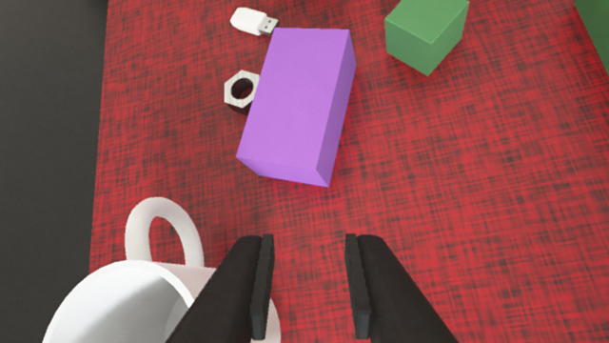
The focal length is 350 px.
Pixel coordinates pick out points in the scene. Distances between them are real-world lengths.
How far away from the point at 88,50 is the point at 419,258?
1780mm

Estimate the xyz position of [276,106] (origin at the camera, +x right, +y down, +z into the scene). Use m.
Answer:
(-0.016, -0.037, 0.202)

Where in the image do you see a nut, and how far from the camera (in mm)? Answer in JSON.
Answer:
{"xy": [238, 89], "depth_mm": 249}

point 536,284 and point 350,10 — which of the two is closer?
point 536,284

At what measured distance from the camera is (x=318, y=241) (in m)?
0.207

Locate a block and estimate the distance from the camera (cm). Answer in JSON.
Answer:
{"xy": [300, 106], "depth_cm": 19.7}

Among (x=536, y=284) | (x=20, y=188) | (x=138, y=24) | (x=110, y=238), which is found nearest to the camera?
(x=536, y=284)

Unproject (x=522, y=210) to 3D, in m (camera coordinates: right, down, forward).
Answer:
(0.114, 0.020, 0.184)

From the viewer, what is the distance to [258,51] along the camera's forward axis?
0.859 ft

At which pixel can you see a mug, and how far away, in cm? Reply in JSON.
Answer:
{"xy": [140, 293], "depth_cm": 18.0}

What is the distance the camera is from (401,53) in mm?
222

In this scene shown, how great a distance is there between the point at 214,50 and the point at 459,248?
0.220 metres

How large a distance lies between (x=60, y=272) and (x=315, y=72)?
4.560ft

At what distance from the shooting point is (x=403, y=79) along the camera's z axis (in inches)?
8.83

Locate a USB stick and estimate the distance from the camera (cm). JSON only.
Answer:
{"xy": [254, 22], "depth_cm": 26.0}

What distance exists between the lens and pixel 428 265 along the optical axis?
188 mm

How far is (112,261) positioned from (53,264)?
4.197ft

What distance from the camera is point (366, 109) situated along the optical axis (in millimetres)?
225

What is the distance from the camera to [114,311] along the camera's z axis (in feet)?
0.558

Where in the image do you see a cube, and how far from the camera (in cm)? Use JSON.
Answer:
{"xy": [424, 30], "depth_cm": 19.4}

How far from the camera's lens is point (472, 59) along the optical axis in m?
0.217

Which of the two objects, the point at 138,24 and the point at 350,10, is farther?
the point at 138,24
